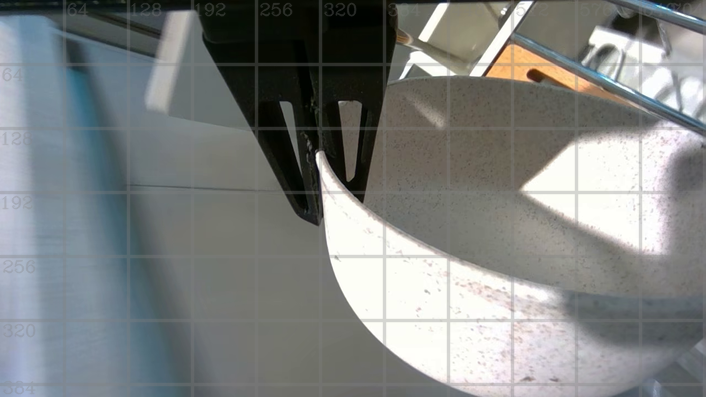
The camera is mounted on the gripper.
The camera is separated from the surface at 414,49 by 331 mm.
